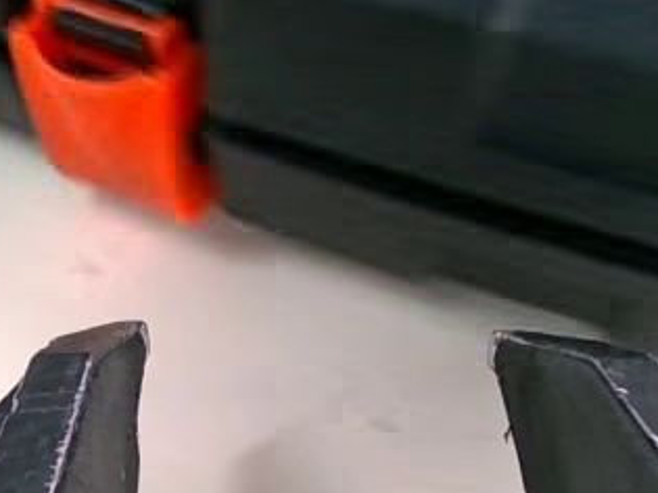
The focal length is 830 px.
Input: How wide is the orange latch at (107, 78), so I know how far to open the claw? Report lengths in centimetres. Answer in a sentence.
Output: The true width of the orange latch at (107, 78) is 3.1 centimetres.
Input: Please tell me the depth of the orange latch at (107, 78) as seen from the camera. Report lengths in centimetres. Answer in a sentence.
Output: The distance between the lens and the orange latch at (107, 78) is 12.1 centimetres.
